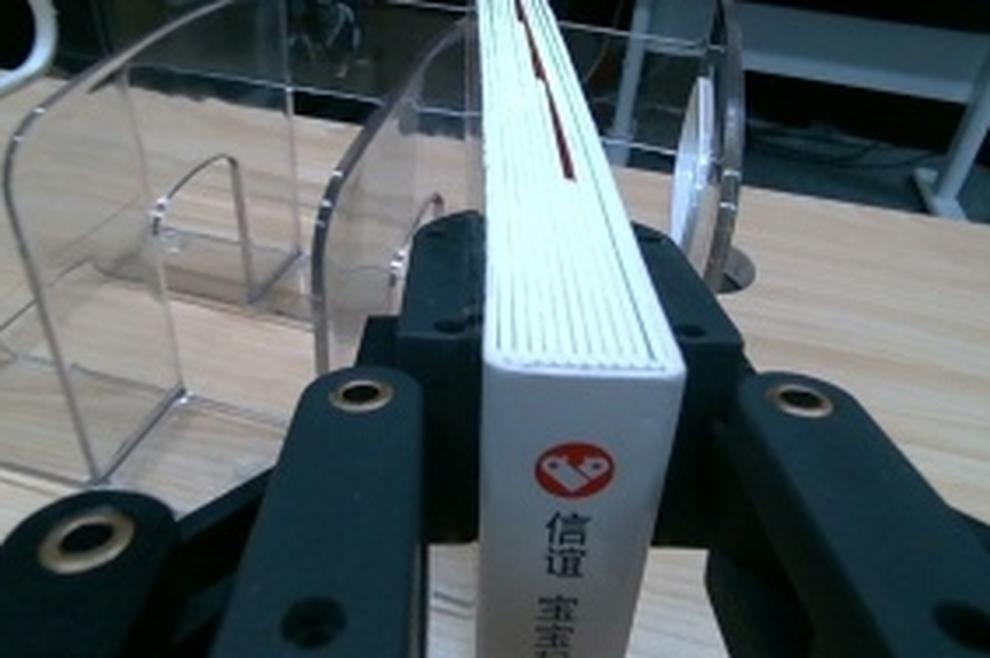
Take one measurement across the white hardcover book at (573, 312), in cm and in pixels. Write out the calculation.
Actual span ≈ 1.8 cm
Edges: (487, 313), (662, 311)
Span in the image = √((662 - 487)² + (313 - 311)²) = 175 px
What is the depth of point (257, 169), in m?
0.294
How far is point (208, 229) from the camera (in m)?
0.370
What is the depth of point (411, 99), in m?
0.201
